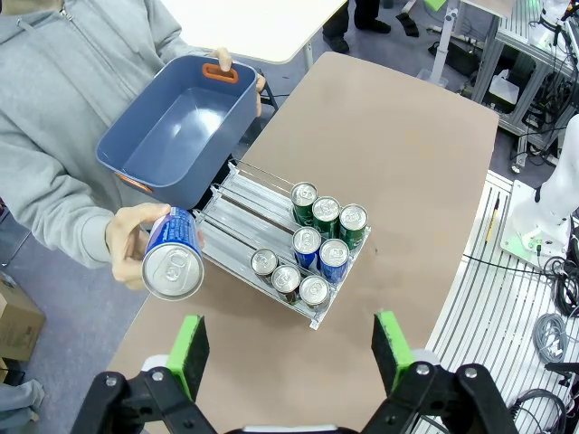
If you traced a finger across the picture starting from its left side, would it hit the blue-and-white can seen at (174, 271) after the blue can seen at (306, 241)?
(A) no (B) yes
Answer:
(A)
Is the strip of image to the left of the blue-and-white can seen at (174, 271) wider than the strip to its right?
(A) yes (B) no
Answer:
(B)
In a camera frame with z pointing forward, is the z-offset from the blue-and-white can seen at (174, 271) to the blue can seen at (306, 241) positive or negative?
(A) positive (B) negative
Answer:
(A)
